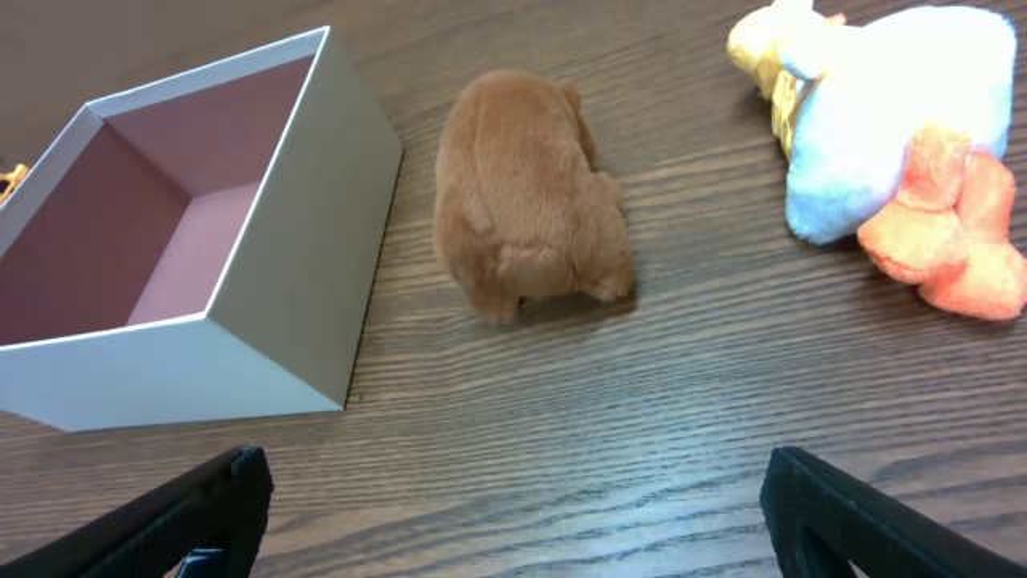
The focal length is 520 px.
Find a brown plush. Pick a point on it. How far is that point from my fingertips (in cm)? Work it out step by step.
Where the fingertips would meet: pixel (507, 478), depth: about 9.5 cm
Brown plush: pixel (530, 222), depth: about 20.5 cm
Ahead = object depth - fingertip depth = 20.5 - 9.5 = 11.0 cm
Right of the fingertips: about 0.9 cm
Down from the fingertips: about -6.0 cm
Total distance = sqrt(ahead^2 + right^2 + down^2) = sqrt(11.0^2 + 0.9^2 + (-6.0)^2) = 12.6 cm
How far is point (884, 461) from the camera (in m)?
0.177
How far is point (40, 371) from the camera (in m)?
0.231
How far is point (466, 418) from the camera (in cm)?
23.4
